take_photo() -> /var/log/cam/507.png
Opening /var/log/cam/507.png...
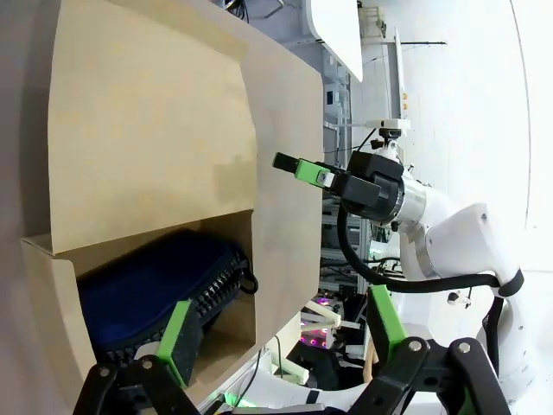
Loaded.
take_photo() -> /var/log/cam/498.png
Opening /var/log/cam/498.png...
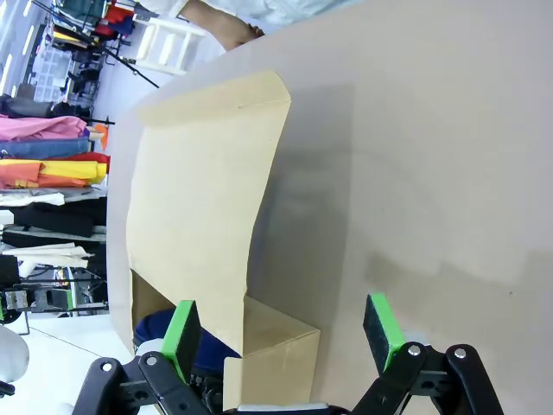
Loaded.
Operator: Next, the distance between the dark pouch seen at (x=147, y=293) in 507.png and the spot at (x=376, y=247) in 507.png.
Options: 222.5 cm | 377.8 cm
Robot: 222.5 cm
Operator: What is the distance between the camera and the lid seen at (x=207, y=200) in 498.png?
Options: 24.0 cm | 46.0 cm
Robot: 24.0 cm
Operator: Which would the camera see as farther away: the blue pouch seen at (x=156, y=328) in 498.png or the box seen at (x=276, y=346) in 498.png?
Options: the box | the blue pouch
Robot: the blue pouch
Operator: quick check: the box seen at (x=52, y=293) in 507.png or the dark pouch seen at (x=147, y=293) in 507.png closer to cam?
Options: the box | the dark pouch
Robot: the box
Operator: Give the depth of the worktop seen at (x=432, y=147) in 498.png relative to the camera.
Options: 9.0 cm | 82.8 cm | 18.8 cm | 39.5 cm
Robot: 18.8 cm
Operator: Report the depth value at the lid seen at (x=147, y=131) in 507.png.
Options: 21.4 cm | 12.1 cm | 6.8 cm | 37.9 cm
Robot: 21.4 cm
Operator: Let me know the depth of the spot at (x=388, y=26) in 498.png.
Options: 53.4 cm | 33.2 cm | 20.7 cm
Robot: 20.7 cm
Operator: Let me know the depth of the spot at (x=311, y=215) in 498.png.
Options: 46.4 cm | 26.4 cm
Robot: 26.4 cm
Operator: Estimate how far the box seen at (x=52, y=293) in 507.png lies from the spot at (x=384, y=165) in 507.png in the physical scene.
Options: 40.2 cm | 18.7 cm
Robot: 40.2 cm
